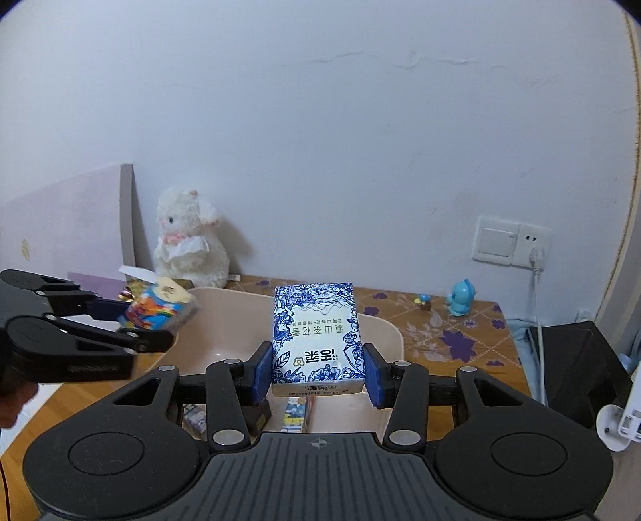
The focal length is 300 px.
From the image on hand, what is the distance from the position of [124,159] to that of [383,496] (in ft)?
2.739

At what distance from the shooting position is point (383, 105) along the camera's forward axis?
1.455 feet

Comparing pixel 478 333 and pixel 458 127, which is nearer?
pixel 458 127

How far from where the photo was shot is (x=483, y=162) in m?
0.446

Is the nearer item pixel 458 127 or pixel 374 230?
pixel 458 127

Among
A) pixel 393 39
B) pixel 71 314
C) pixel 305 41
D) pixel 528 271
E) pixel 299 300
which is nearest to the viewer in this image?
pixel 299 300

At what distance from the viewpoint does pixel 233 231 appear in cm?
63.1

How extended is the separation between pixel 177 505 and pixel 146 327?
0.211 metres

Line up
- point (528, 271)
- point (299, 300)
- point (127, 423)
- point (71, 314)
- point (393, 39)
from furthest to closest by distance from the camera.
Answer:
point (528, 271) > point (393, 39) > point (71, 314) > point (299, 300) > point (127, 423)

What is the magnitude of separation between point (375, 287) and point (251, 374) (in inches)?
21.00

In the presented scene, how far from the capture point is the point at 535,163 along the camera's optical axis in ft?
1.359

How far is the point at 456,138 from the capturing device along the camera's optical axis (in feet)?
1.444

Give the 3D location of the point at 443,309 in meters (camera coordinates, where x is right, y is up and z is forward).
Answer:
(0.238, -0.054, 0.544)

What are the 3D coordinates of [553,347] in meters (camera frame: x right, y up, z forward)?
(0.469, -0.133, 0.456)

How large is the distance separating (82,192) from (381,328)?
84.8 cm

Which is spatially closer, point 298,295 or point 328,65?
point 298,295

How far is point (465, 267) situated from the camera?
0.548 m

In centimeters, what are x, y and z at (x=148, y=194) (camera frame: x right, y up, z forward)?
(-42.6, 21.4, 63.4)

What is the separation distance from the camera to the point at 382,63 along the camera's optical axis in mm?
405

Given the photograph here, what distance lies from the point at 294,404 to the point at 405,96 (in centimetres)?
50.4

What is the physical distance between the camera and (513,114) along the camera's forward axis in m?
0.386

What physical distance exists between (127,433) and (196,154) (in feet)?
2.079

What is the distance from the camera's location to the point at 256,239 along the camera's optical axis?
628 mm
